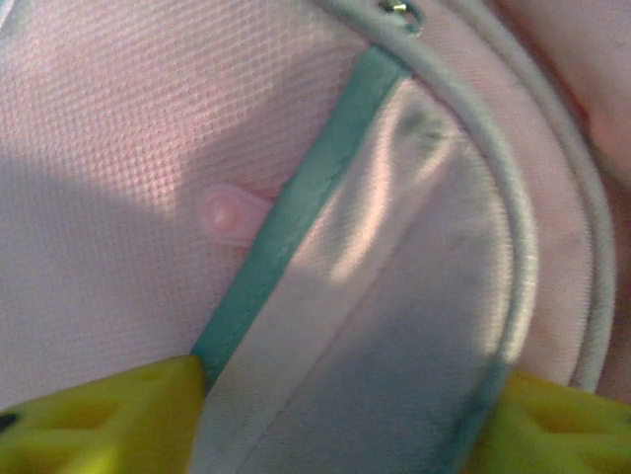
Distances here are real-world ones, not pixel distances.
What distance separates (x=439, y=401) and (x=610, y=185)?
0.06 metres

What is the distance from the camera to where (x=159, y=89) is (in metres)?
0.08

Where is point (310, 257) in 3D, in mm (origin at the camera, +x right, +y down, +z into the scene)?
(-1, 4, 76)

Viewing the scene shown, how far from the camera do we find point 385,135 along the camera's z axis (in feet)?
0.24

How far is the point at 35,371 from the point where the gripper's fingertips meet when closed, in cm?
7.6

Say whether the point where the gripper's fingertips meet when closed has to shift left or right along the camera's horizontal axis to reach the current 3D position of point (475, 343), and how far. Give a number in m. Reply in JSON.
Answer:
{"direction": "right", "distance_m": 0.029}

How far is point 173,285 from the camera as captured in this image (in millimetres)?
86

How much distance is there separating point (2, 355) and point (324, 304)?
0.09m

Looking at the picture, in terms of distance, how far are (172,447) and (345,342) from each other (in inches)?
1.60

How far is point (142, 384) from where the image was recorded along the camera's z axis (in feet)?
0.25

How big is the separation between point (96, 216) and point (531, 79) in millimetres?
102

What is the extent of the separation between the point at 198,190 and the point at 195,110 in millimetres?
16

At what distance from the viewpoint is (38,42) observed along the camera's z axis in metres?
0.09

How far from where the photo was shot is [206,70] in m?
0.08

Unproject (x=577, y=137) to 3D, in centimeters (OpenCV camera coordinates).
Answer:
(5.6, -2.1, 8.1)

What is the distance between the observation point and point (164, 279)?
86 millimetres

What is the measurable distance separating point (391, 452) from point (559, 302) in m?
0.05

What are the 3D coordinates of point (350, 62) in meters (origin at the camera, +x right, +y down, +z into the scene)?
(0.007, -0.034, 0.075)

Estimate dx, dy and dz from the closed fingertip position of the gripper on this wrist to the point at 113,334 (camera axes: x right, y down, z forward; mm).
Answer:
(-51, -10, 1)

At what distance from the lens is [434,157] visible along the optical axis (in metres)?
0.07

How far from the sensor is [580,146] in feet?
0.27

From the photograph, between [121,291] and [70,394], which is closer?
[70,394]
